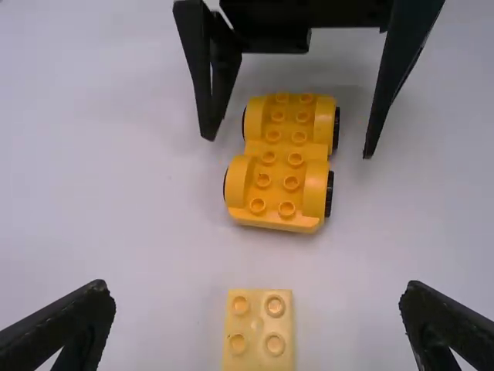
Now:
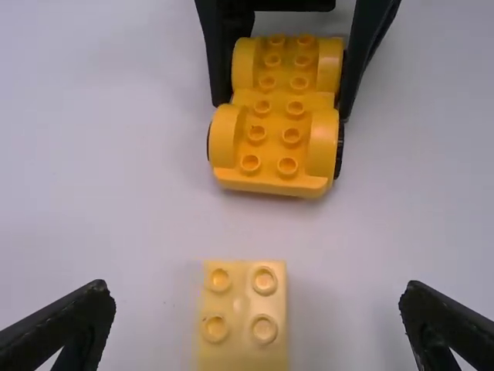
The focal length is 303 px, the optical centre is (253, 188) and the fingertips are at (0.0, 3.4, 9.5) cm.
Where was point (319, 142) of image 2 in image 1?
[312, 189]
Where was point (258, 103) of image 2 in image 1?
[265, 154]
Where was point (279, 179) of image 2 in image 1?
[280, 219]
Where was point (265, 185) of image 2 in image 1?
[270, 223]
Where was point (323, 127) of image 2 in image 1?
[316, 177]
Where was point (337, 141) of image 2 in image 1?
[327, 188]
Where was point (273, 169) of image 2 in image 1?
[275, 211]
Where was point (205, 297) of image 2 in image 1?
[229, 318]
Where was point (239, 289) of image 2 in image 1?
[255, 313]
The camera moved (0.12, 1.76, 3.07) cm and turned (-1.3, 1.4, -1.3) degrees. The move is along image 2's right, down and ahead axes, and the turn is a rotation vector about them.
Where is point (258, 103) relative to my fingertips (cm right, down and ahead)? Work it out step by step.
Same point in image 1: (265, 154)
Lens distortion: small
Corrected for the turn = (265, 154) rotated by (1.3, -1.4, 1.3) degrees = (258, 147)
Parallax in y = 147 - 103 = 44 px
Pixels from centre = 147 - 188 = -41 px
Depth = (focal length × move down - pixels from centre × move ahead) / parallax = (303 × 1.76 - (-41) × 3.07) / 44 = (533.28 - (-125.87)) / 44 = 659.15 / 44 = 15.0 cm
Right of the camera = (x - centre x) × depth / focal length = (258 - 253) × 15.0 / 303 = 0.2 cm
Down from the camera = (y - centre y) × depth / focal length = (103 - 188) × 15.0 / 303 = -4.2 cm
Offset = (right, down, depth) - fingertips = (0.2, -4.2, 15.0) - (0.0, 3.4, 9.5) = (0.2, -7.6, 5.5) cm
Between the fingers? no
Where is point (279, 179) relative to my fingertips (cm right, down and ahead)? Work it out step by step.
Same point in image 1: (280, 219)
Lens distortion: small
Corrected for the turn = (280, 219) rotated by (1.3, -1.4, 1.3) degrees = (272, 213)
Parallax in y = 213 - 179 = 34 px
Pixels from centre = 213 - 188 = 25 px
Depth = (focal length × move down - pixels from centre × move ahead) / parallax = (303 × 1.76 - 25 × 3.07) / 34 = (533.28 - 76.75) / 34 = 456.53 / 34 = 13.4 cm
Right of the camera = (x - centre x) × depth / focal length = (279 - 253) × 13.4 / 303 = 1.1 cm
Down from the camera = (y - centre y) × depth / focal length = (179 - 188) × 13.4 / 303 = -0.4 cm
Offset = (right, down, depth) - fingertips = (1.1, -0.4, 13.4) - (0.0, 3.4, 9.5) = (1.1, -3.8, 3.9) cm
Between the fingers? no
